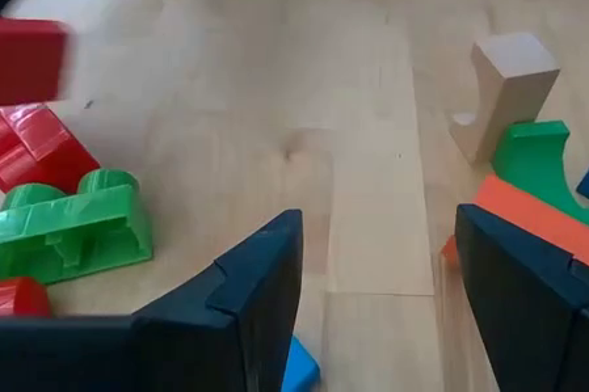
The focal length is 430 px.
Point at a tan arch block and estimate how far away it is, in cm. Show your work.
Location: (508, 91)
Edges: (467, 157), (529, 33)
Span in the image = √((529 − 467)² + (157 − 33)²) = 139 px
Actual span ≈ 6.8 cm
Depth = focal length × actual span / span in the image = 430 × 6.8 / 139 = 21.0 cm
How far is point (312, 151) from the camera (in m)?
0.234
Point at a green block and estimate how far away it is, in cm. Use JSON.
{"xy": [55, 228], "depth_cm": 16.7}
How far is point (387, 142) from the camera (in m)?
0.239
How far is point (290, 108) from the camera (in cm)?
25.6
